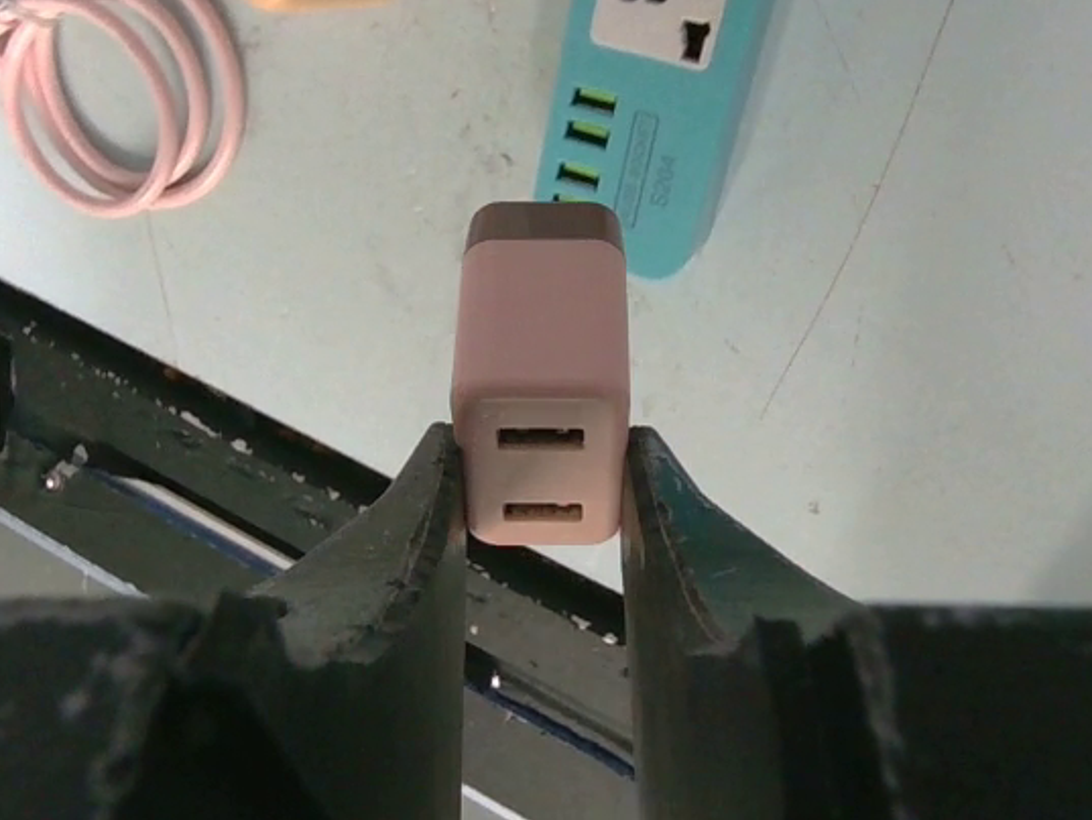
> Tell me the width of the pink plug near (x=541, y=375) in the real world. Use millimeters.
24 millimeters
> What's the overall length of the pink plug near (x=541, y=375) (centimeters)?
5.4 centimeters
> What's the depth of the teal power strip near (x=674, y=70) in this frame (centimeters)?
23.2 centimeters
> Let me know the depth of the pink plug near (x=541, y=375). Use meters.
0.119 meters
